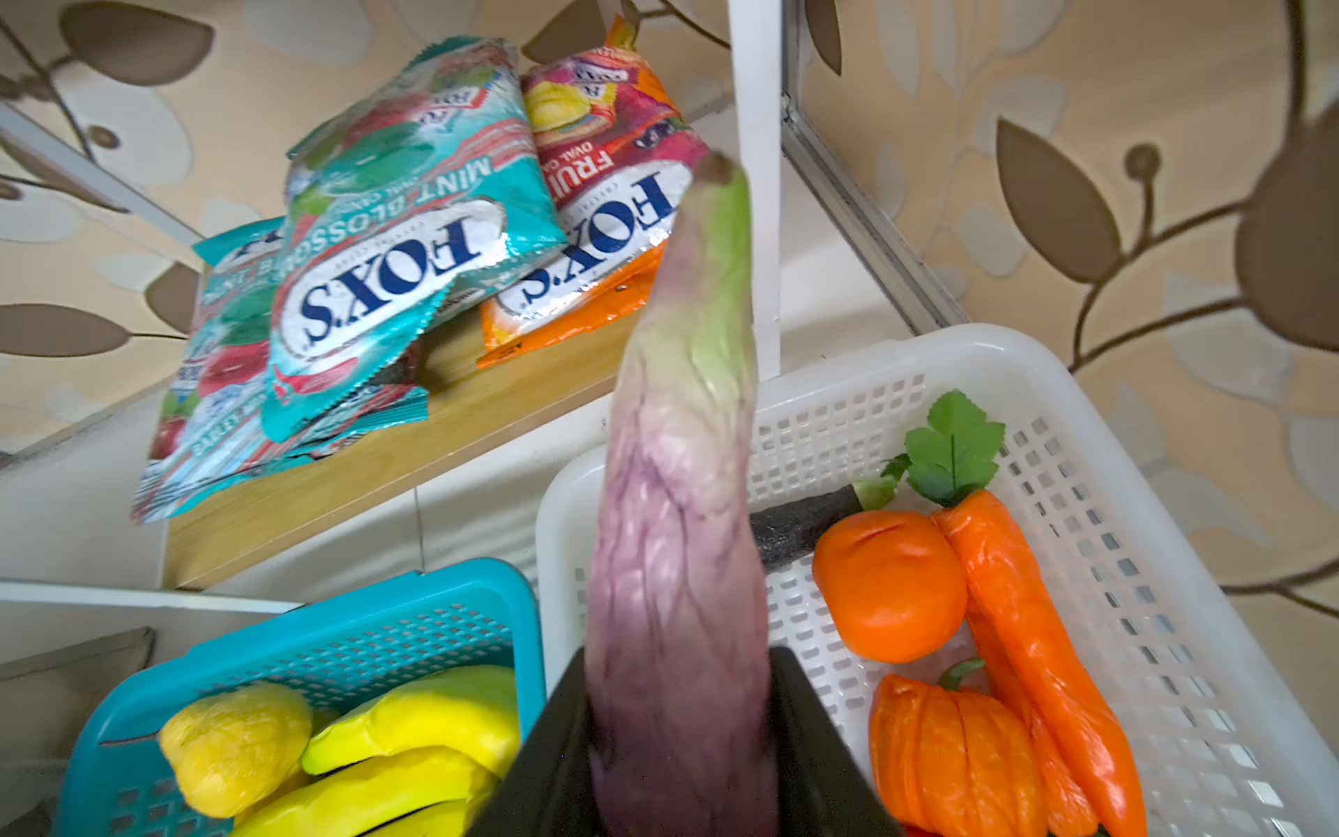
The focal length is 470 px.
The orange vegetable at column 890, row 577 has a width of 65 mm.
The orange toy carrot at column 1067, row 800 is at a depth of 203 mm.
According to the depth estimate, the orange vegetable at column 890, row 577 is 227 mm from the camera.
